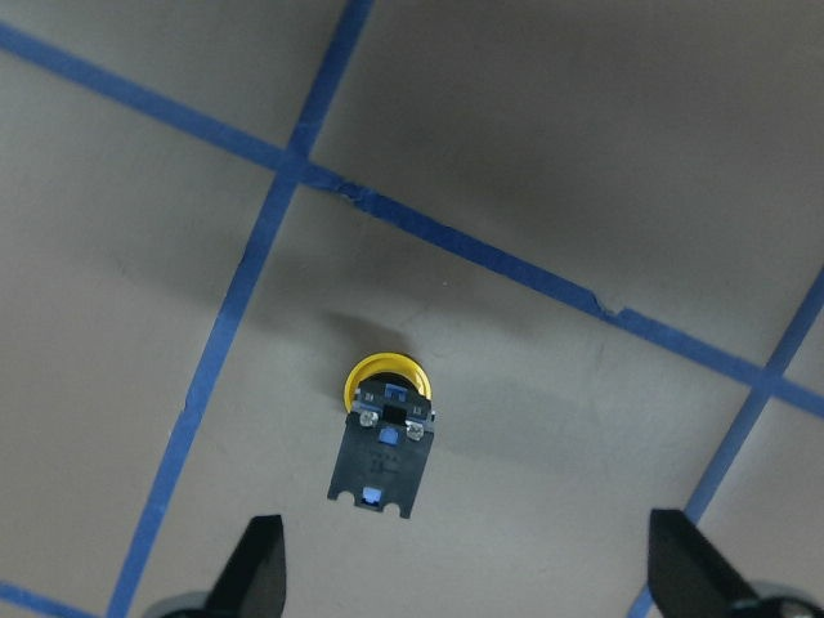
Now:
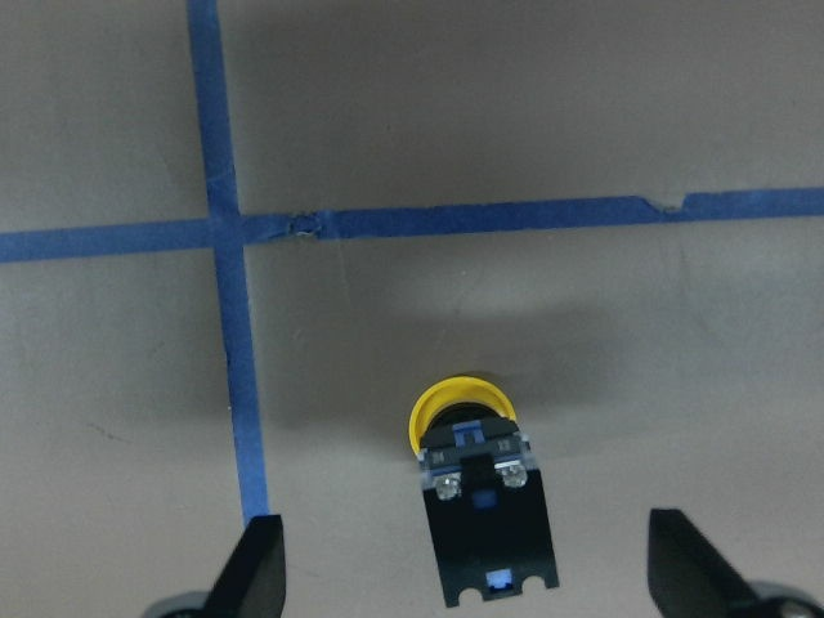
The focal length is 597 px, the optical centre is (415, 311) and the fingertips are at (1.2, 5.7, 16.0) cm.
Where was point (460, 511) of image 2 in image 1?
[368, 438]
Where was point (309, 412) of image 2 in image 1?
[282, 327]
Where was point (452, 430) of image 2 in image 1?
[385, 386]
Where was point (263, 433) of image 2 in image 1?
[239, 326]
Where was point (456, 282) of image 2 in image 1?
[436, 287]
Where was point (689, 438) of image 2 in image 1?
[544, 479]
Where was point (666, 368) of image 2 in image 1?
[551, 422]
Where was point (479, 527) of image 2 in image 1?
[376, 454]
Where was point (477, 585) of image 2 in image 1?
[355, 491]
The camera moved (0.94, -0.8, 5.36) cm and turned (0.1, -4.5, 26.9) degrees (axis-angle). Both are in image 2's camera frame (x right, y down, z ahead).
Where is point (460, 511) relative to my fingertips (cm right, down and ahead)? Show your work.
In image 1: (368, 438)
Lens distortion: small
Corrected for the turn = (368, 438) rotated by (-0.1, 4.5, -26.9) degrees = (476, 436)
Shift in y = 436 - 511 = -75 px
Pixels from centre = 436 - 311 = 125 px
Depth = (focal length · move down - pixels from centre · move ahead) / shift = (597 · (-0.8) - 125 · 5.36) / (-75) = (-477.6 - 670) / (-75) = -1147.6 / (-75) = 15.3 cm
Right of the camera = (x - centre x) · depth / focal length = (460 - 415) · 15.3 / 597 = 1.2 cm
Down from the camera = (y - centre y) · depth / focal length = (511 - 311) · 15.3 / 597 = 5.1 cm
From the fingertips = (right, down, depth) - fingertips = (1.2, 5.1, 15.3) - (1.2, 5.7, 16.0) = (0.0, -0.6, -0.7) cm
If I closed now, would that point be between the fingertips? yes
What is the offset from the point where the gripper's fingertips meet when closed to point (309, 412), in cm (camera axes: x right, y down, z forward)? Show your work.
In image 1: (282, 327)
Lens distortion: small
Corrected for the turn = (282, 327) rotated by (-0.1, 4.5, -26.9) degrees = (350, 375)
Shift in x = 350 - 309 = 41 px
Pixels from centre = 350 - 415 = -65 px
Depth = (focal length · move right - pixels from centre · move ahead) / shift = (597 · 0.94 - (-65) · 5.36) / 41 = (561.18 - (-348.4)) / 41 = 909.58 / 41 = 22.2 cm
Right of the camera = (x - centre x) · depth / focal length = (309 - 415) · 22.2 / 597 = -3.9 cm
Down from the camera = (y - centre y) · depth / focal length = (412 - 311) · 22.2 / 597 = 3.8 cm
From the fingertips = (right, down, depth) - fingertips = (-3.9, 3.8, 22.2) - (1.2, 5.7, 16.0) = (-5.1, -1.9, 6.2) cm
If I closed now, would that point be between the fingertips? no
